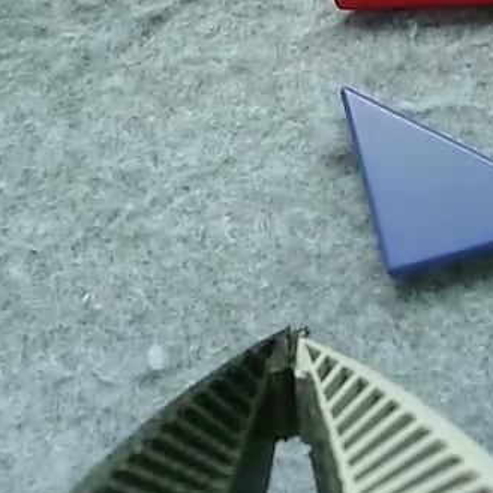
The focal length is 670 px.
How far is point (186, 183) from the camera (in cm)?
17.5
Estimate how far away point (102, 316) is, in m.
0.171
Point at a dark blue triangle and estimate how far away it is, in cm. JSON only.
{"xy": [447, 204], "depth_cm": 15.0}
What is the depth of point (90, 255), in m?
0.176
